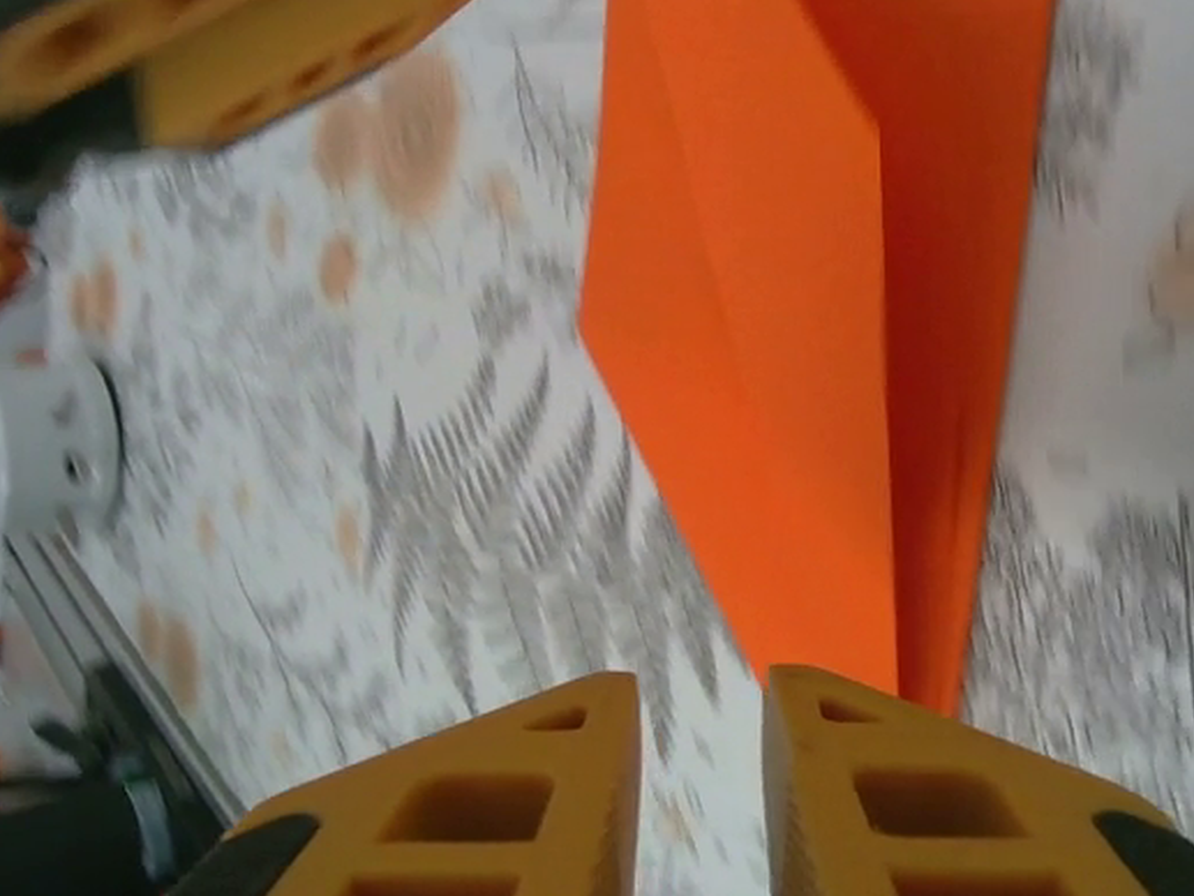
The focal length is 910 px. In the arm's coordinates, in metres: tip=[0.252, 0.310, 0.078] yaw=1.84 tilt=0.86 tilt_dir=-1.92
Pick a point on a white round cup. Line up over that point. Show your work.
White round cup: pixel (35, 426)
Spot straight below the gripper: (988, 601)
Error right in the picture ≈ -0.424 m
Error up in the picture ≈ 0.016 m
Picture right, in the arm's axes = (cos(yaw), sin(yaw)) = (cos(1.84), sin(1.84)) = (-0.266, 0.964)
Picture up, in the arm's axes = (-sin(yaw), cos(yaw)) = (-0.964, -0.266)
Move = error right * picture right + error up * picture up = -0.424 * (-0.266, 0.964) + 0.016 * (-0.964, -0.266) = (0.097, -0.413) m
New position = tip + move = (0.252, 0.310) + (0.097, -0.413) = (0.349, -0.103) m
Distance to move = sqrt(0.097^2 + (-0.413)^2) = 0.424 m
Lined up before the move (within 0.02 m)? 0.424 >= 0.02, so no
